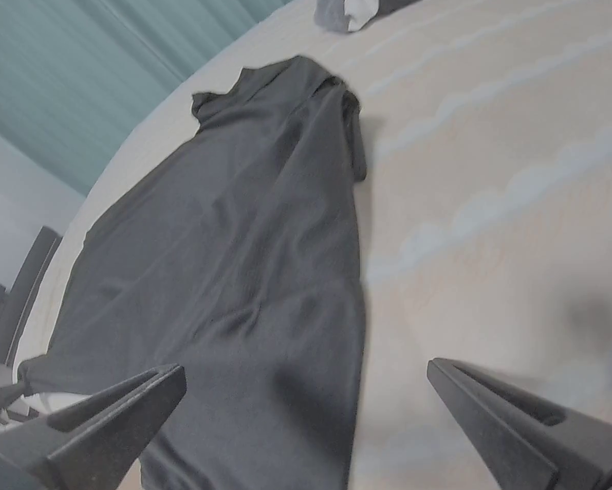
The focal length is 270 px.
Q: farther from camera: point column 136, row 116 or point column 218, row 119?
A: Point column 136, row 116
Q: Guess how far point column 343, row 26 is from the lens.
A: 29.1 cm
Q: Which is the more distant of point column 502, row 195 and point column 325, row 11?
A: Point column 325, row 11
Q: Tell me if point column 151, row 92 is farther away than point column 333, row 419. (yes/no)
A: Yes
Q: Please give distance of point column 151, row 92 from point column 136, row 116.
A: 24.3 cm
